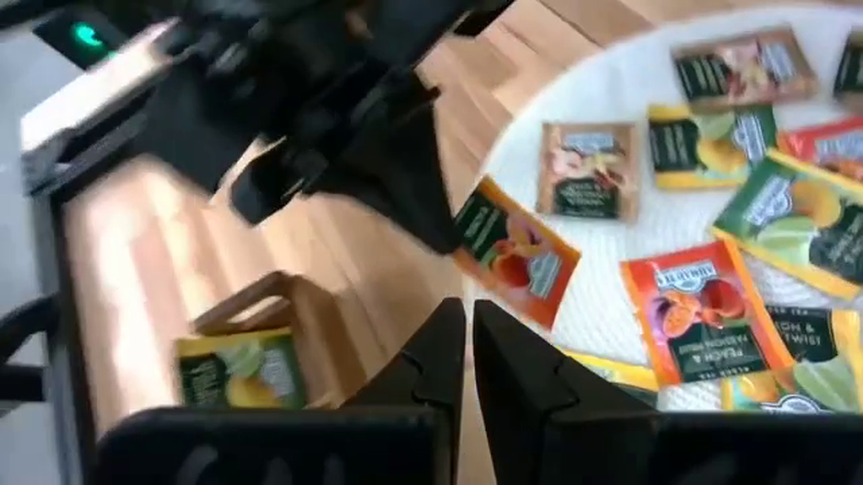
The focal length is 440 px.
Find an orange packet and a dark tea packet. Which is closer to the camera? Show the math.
Orange packet: pixel (825, 146), depth ≈ 26.5 cm
Dark tea packet: pixel (588, 174), depth ≈ 30.0 cm
Comparison: 26.5 < 30.0
Closer to the camera: orange packet
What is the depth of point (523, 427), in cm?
6.8
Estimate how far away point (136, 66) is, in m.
0.497
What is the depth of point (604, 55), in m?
0.336
